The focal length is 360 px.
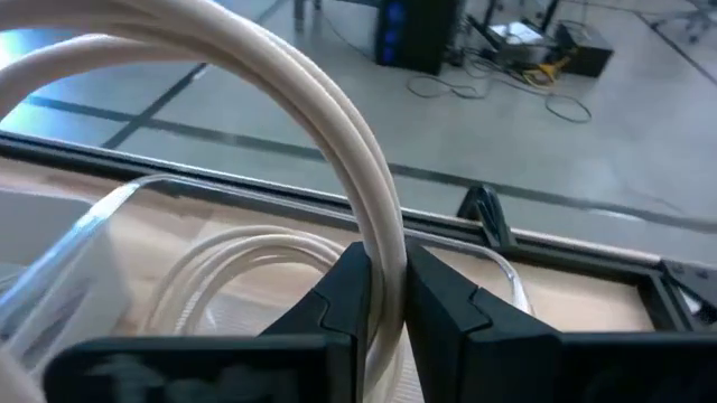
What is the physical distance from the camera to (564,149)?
208.6cm

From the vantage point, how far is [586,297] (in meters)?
0.315

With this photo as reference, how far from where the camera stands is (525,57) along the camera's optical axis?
9.053 ft

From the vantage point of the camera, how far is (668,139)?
2.282 meters

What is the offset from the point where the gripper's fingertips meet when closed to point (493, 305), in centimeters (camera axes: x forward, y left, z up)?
(-3.9, -1.6, -0.2)

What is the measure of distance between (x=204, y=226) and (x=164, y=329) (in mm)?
120

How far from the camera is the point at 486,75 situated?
2645 millimetres

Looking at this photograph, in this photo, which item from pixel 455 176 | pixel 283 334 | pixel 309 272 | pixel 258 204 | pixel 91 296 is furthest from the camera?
pixel 455 176

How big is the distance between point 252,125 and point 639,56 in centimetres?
343.2

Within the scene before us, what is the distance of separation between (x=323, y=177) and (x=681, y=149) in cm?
222.2

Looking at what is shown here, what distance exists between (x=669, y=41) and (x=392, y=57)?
3034 millimetres

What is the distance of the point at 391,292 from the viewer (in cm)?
9.3

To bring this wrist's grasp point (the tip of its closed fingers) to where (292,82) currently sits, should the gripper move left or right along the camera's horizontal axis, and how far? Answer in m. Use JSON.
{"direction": "left", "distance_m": 0.024}

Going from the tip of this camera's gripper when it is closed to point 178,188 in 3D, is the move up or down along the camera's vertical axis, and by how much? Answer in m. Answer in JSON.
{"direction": "up", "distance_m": 0.028}

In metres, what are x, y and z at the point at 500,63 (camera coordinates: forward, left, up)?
(2.775, -1.100, 1.036)

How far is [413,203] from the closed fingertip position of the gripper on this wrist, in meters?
1.574

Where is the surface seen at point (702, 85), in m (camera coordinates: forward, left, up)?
(2.894, -2.779, 0.905)

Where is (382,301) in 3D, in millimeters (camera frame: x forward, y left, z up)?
(94, -7, -27)

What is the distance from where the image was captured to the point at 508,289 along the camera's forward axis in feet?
1.024

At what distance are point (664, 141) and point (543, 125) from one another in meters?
0.777

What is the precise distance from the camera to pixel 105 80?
2083 mm

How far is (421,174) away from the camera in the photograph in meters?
1.806

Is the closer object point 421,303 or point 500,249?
point 421,303

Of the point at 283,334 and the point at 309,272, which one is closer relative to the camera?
the point at 283,334

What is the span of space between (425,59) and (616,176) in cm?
133.6

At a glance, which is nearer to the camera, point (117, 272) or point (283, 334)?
point (283, 334)

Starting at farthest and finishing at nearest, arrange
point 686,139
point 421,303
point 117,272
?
point 686,139, point 117,272, point 421,303
